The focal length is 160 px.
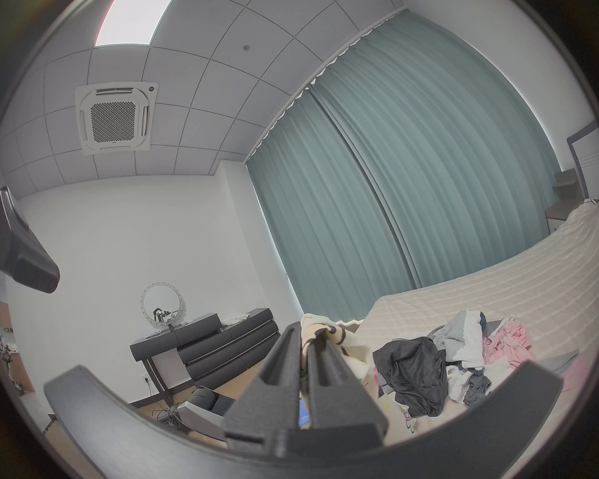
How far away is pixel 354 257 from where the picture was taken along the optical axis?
1.60m

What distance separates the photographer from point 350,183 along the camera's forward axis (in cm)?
149.3

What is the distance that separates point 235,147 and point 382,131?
2101 millimetres

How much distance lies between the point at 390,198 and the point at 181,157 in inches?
107.68

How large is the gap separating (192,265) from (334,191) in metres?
1.98

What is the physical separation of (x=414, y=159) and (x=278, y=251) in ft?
6.57

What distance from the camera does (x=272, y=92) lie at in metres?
1.56

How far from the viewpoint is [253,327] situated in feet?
5.77

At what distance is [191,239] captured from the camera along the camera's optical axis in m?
1.99

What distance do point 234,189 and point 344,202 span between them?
1662 mm

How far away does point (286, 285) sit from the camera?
2.27 metres

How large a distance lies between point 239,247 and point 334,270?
53.71 inches

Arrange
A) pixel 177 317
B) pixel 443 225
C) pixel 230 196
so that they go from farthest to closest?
1. pixel 230 196
2. pixel 177 317
3. pixel 443 225

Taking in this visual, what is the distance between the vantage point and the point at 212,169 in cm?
245.1

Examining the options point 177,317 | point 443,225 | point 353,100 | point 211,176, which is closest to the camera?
point 443,225

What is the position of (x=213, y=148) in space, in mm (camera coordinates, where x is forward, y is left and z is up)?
(2035, 1286, 1367)

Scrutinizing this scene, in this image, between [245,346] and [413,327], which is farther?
[245,346]

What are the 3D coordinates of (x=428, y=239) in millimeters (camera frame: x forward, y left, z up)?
(1108, -1063, 4)

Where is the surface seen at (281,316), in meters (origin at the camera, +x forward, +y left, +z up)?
(2.034, 0.242, -1.035)

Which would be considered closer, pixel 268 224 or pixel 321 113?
pixel 321 113

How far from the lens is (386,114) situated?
43.73 inches

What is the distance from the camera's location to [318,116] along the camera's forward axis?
1.57 m

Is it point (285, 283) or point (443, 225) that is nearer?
point (443, 225)
